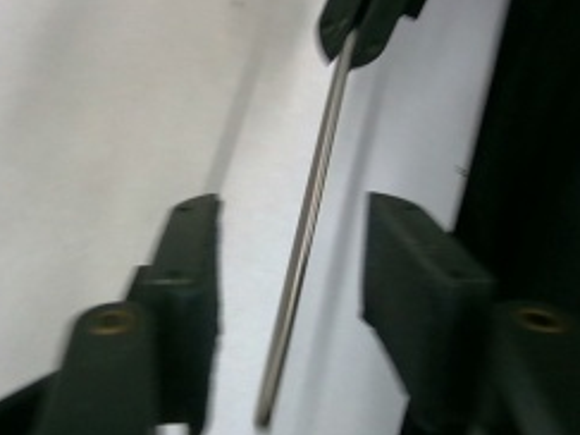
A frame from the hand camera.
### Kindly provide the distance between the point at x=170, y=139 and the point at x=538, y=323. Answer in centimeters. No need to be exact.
15 cm

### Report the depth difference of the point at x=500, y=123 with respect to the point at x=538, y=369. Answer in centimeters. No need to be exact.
18 cm

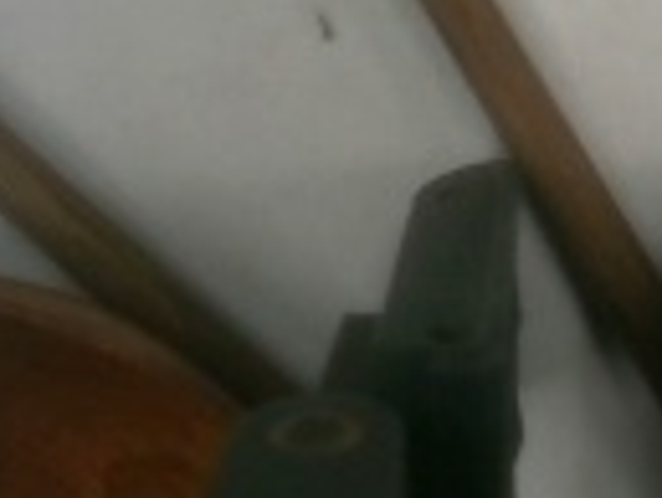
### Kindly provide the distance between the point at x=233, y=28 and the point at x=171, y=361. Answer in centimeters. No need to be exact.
3 cm

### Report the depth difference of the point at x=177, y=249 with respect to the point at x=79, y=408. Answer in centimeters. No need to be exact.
2 cm

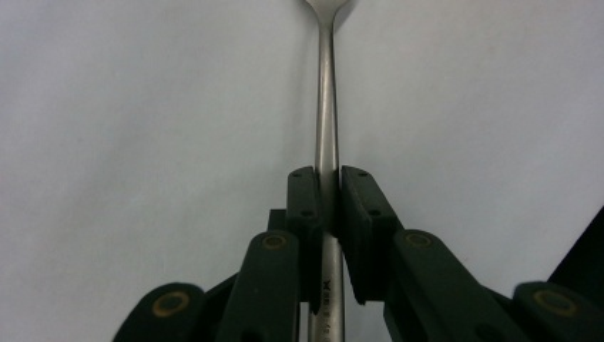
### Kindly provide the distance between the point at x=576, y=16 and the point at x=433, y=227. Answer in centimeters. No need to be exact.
10 cm

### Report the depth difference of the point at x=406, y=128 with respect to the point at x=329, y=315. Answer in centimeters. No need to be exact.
3 cm

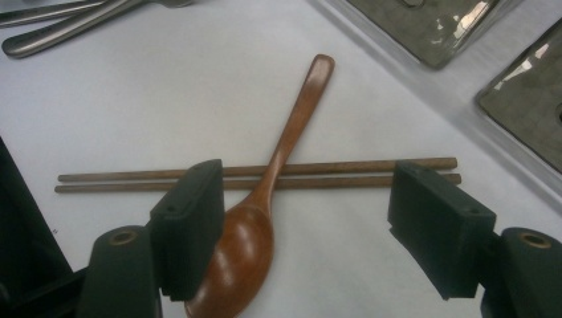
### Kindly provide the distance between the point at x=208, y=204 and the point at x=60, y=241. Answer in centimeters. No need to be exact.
15 cm

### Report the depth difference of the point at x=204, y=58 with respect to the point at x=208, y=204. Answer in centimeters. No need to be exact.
13 cm

